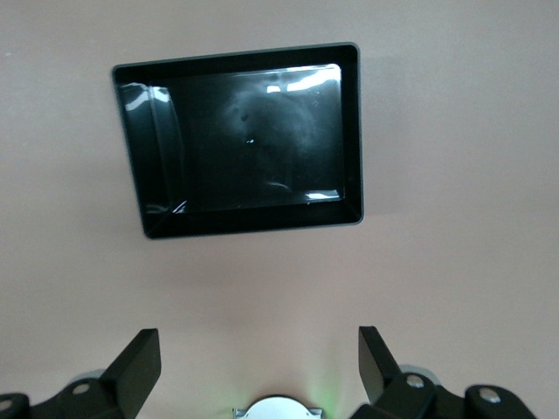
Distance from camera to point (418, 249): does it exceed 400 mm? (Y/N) Y
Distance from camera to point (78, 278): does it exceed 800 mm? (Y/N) N
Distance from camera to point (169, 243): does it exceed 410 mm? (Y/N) Y
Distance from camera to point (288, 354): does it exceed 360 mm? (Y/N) Y
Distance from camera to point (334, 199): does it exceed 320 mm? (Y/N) Y
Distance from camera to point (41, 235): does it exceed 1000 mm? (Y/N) N
